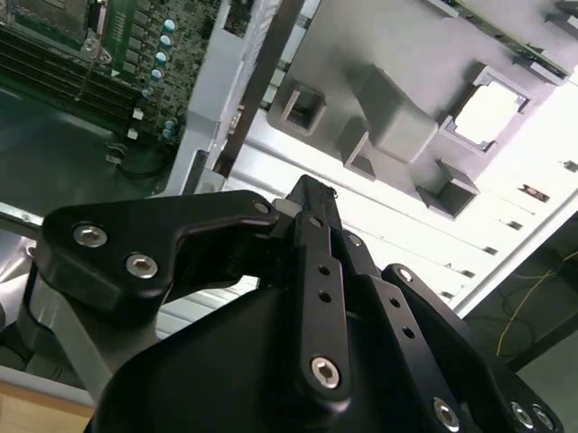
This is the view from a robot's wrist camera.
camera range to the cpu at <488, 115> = 12 in
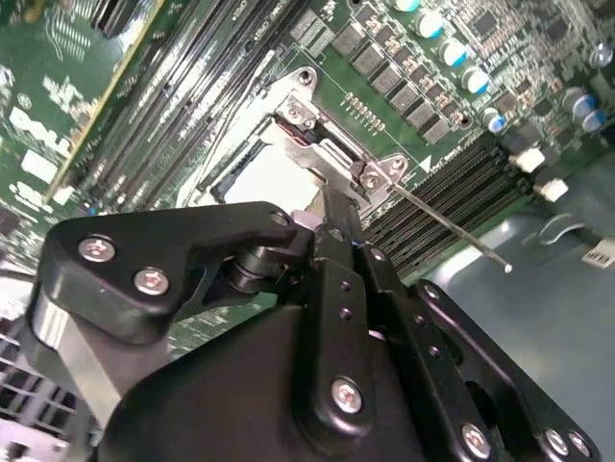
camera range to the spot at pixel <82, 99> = 6 in
